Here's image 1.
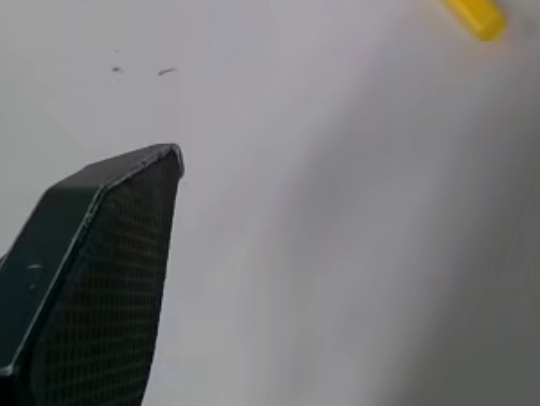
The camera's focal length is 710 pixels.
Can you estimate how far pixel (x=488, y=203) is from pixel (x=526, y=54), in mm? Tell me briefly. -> roughly 47 mm
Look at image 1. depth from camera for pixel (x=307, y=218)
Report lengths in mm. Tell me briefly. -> Approximately 192 mm.
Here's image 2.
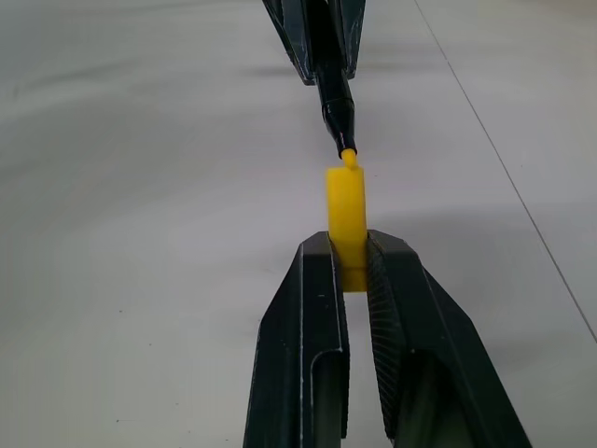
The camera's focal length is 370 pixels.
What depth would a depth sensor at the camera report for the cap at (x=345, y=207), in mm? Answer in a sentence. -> I'd estimate 92 mm.
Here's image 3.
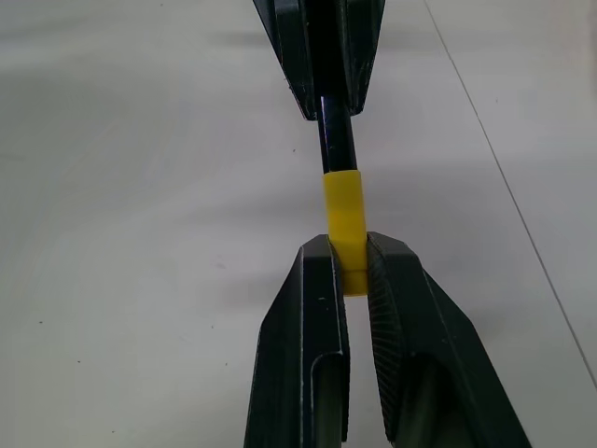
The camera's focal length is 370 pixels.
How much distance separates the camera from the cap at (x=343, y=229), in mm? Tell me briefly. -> Somewhere near 92 mm.
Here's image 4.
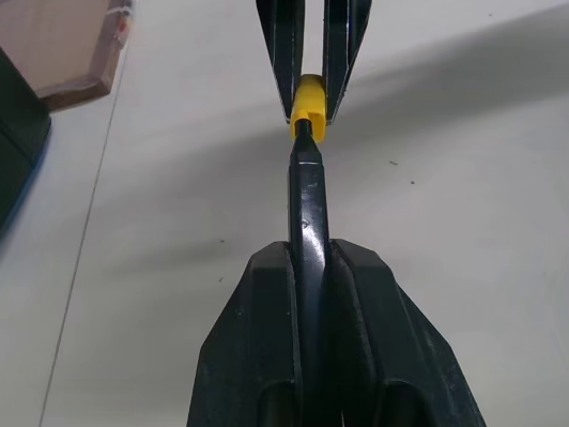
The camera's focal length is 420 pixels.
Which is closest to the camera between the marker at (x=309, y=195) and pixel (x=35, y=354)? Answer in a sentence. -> The marker at (x=309, y=195) is in front.
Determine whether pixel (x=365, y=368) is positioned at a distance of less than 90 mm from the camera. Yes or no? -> yes
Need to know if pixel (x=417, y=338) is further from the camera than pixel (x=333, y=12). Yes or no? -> no
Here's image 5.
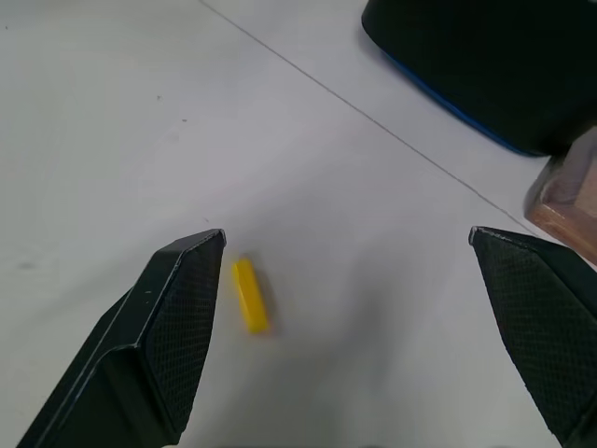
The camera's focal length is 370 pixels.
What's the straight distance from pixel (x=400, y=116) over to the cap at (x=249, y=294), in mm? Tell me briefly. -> About 215 mm apart.
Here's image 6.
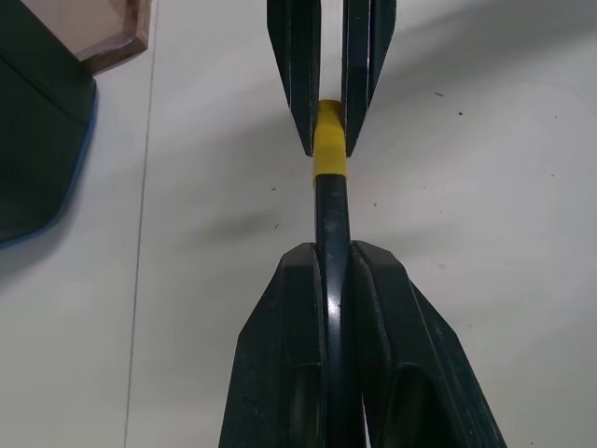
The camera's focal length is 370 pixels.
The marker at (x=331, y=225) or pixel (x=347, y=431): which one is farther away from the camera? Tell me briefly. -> Looks like the marker at (x=331, y=225).
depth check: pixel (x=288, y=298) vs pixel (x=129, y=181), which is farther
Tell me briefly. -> Looks like pixel (x=129, y=181).
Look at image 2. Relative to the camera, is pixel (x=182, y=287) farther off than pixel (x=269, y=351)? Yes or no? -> yes
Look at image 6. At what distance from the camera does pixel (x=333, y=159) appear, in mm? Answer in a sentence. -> I'd estimate 109 mm.
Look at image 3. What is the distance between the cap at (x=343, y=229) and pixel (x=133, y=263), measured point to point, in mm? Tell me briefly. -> approx 127 mm
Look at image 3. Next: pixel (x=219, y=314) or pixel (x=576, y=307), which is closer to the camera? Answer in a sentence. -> Pixel (x=219, y=314) is the nearer one.
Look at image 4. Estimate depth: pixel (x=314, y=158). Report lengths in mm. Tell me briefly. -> Close to 106 mm.
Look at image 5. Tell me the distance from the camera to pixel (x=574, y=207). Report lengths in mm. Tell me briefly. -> Roughly 282 mm from the viewpoint.
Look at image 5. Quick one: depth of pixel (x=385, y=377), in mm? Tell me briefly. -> Around 164 mm.
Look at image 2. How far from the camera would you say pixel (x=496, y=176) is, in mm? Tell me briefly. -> Close to 279 mm.
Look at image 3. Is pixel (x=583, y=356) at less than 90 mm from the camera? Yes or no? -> no
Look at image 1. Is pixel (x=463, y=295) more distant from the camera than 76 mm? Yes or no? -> yes
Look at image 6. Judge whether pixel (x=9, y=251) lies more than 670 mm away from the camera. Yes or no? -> no
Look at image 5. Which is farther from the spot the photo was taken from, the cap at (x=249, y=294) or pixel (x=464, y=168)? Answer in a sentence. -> Pixel (x=464, y=168) is the farther one.
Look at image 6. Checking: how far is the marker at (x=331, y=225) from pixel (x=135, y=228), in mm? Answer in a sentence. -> They're about 206 mm apart.
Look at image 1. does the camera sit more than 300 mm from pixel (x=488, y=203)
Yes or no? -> no
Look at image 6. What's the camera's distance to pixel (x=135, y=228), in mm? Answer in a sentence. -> I'd estimate 261 mm.
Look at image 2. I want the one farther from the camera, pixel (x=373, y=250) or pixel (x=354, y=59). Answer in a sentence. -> Pixel (x=354, y=59), it's more distant.
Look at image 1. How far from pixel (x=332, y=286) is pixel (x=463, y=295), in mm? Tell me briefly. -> Close to 33 mm.
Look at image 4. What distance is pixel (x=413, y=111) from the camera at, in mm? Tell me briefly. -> 277 mm, roughly.
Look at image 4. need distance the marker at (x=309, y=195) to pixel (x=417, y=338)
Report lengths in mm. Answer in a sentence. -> The distance is about 45 mm.
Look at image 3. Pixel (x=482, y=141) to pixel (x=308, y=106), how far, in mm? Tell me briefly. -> Around 218 mm, point to point.
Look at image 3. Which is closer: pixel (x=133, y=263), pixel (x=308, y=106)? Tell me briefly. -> Closer: pixel (x=308, y=106)
